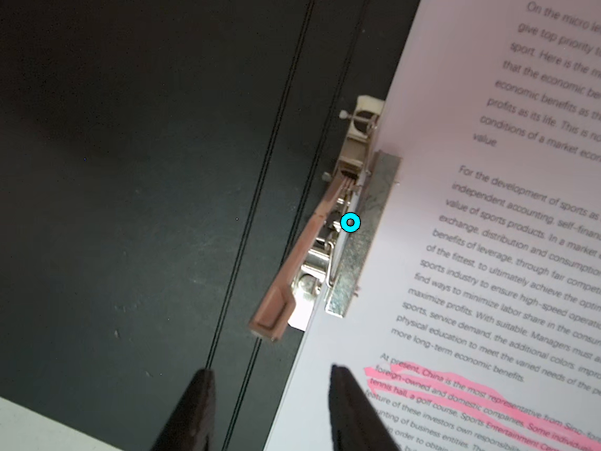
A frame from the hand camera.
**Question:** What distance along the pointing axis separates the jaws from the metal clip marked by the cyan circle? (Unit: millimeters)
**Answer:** 67 mm.

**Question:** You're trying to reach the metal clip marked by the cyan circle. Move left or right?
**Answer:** Right.

